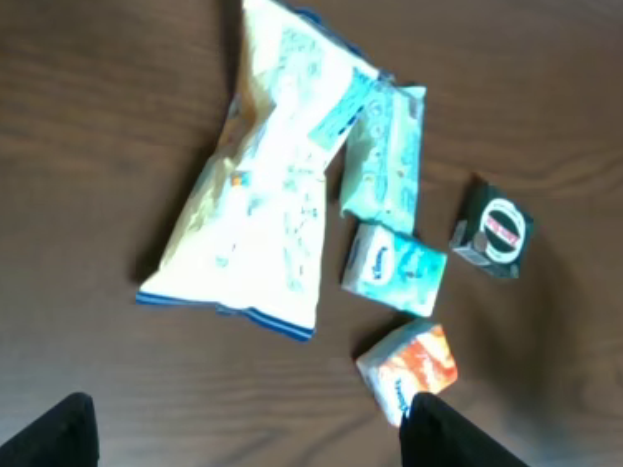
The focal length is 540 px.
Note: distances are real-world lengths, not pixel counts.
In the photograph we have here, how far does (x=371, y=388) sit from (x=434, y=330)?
65 mm

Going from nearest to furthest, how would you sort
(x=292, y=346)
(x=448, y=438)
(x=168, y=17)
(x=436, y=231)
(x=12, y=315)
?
1. (x=448, y=438)
2. (x=12, y=315)
3. (x=168, y=17)
4. (x=292, y=346)
5. (x=436, y=231)

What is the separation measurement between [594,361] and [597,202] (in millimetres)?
165

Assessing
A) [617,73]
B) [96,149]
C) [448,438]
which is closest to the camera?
[448,438]

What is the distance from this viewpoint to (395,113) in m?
0.413

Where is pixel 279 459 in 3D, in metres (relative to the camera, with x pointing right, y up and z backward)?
(-0.024, -0.160, -0.379)

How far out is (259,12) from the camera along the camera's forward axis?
0.309 metres

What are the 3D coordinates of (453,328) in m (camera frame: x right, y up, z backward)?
(0.119, -0.082, -0.478)

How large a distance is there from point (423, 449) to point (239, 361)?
29.1 centimetres

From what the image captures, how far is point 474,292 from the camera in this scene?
494mm

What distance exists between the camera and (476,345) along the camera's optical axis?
0.492m

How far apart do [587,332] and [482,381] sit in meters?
0.156

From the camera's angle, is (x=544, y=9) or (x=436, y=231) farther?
(x=544, y=9)

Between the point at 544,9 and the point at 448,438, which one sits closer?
the point at 448,438

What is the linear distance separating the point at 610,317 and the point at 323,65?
0.450m

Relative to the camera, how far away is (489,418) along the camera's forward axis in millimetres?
495

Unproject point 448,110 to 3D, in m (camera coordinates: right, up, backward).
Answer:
(0.118, 0.109, -0.491)

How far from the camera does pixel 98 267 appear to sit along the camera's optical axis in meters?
0.319

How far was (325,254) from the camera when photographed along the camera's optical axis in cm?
41.1

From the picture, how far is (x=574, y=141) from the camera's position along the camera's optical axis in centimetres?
58.8

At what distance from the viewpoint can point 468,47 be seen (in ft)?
1.676

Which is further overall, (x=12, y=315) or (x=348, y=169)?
(x=348, y=169)

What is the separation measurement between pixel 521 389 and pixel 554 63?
32.7cm
